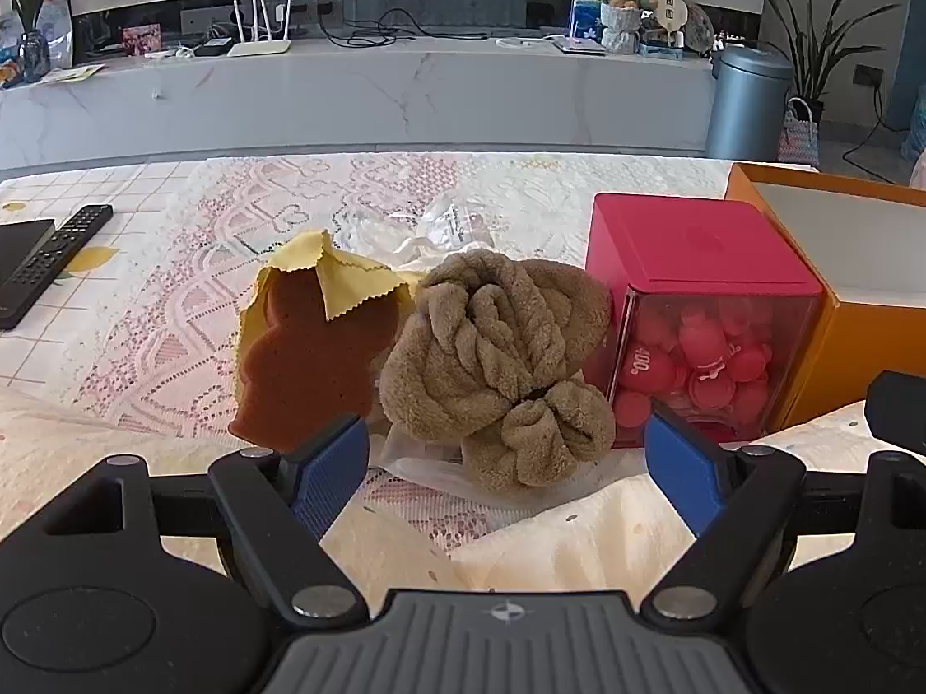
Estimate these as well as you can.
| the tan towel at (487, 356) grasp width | 10.2 centimeters |
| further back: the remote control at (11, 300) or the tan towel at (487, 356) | The remote control |
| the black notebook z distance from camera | 50.3 centimeters |
